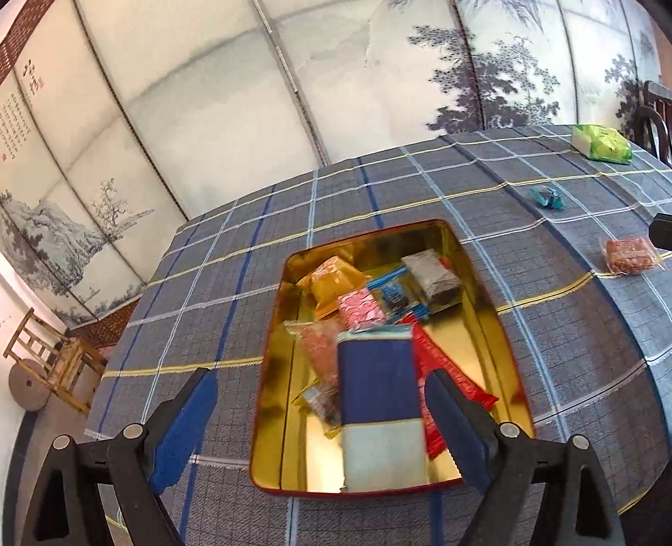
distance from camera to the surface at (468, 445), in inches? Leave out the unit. 2.6
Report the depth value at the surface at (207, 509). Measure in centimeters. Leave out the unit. 16.2
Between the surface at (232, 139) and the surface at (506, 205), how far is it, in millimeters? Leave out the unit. 716
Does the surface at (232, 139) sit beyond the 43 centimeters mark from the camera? yes
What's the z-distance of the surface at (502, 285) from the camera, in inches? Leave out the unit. 9.9
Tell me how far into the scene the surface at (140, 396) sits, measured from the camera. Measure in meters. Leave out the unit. 0.280
